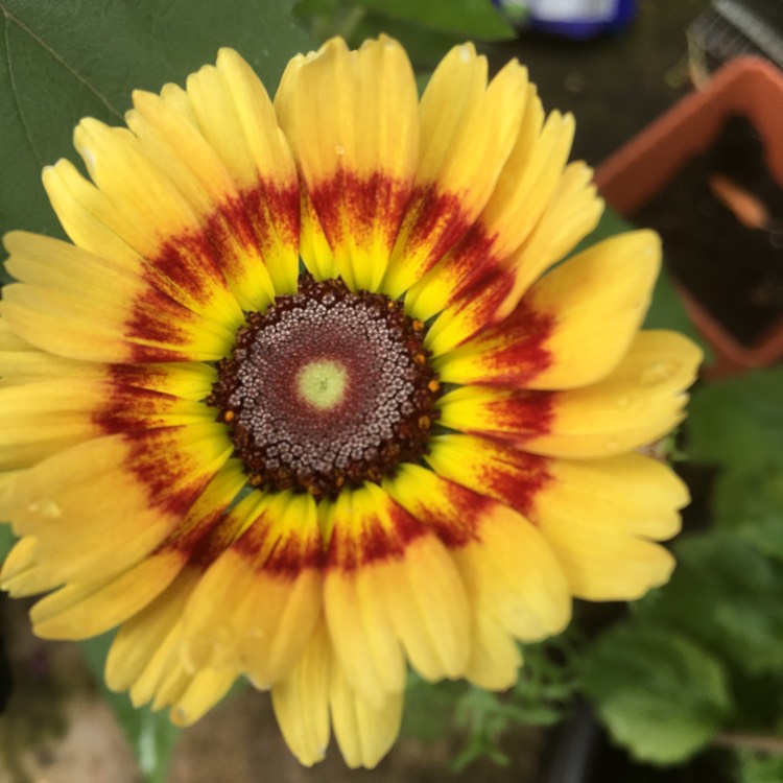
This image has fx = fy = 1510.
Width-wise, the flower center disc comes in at 2 cm.
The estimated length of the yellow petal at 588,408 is 2 cm.
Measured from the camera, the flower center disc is 15 cm away.
